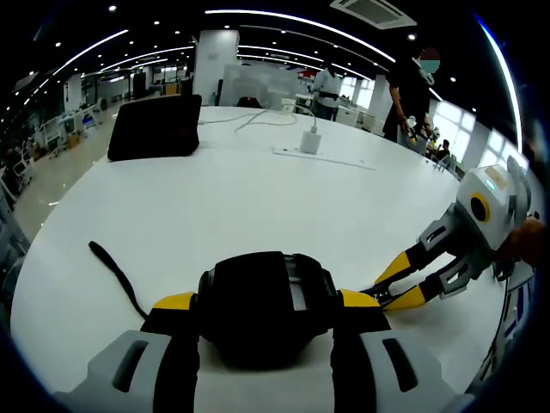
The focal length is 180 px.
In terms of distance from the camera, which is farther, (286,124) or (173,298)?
(286,124)

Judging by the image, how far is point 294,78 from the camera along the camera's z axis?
888 mm

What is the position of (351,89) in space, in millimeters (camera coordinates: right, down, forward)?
(2883, -4262, 4957)

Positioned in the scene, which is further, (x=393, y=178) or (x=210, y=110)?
(x=210, y=110)

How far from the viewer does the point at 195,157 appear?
1.146ft

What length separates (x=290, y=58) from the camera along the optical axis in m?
4.590

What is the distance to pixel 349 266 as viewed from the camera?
0.197 metres

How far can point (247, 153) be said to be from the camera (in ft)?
1.270

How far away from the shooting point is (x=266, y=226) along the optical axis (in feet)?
0.750

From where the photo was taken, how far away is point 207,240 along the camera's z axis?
0.651ft

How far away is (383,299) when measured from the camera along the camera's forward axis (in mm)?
147

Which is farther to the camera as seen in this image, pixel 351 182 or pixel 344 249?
pixel 351 182

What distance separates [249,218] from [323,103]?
2.857m

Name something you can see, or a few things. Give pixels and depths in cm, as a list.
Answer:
- black tape measure case (267, 301): 7.5 cm

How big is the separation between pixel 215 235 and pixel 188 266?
0.051m

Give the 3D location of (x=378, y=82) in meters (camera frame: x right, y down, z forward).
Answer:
(3.685, -4.367, 4.238)

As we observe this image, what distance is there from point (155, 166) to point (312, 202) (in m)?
0.308

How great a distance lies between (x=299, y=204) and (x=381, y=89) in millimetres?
6736
